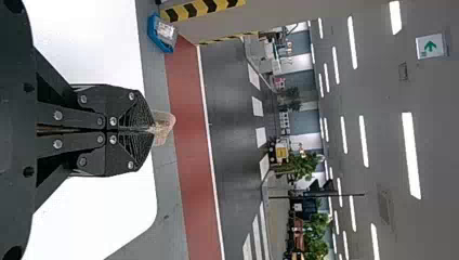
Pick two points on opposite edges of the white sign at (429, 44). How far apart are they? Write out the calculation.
Actual span ~ 21.0 cm
Opposite edges: (428, 36), (432, 56)
Apparent span = sqrt((432 - 428)**2 + (56 - 36)**2) = 20 px
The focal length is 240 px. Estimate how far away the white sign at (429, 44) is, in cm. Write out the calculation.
Depth = focal length * actual span / apparent span = 240 * 21.0 / 20 = 252.0 cm
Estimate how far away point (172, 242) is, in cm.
196.9
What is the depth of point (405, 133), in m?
3.445
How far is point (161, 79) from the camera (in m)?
2.119
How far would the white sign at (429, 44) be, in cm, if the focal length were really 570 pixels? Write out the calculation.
Depth = focal length * actual span / apparent span = 570 * 21.0 / 20 = 598.5 cm
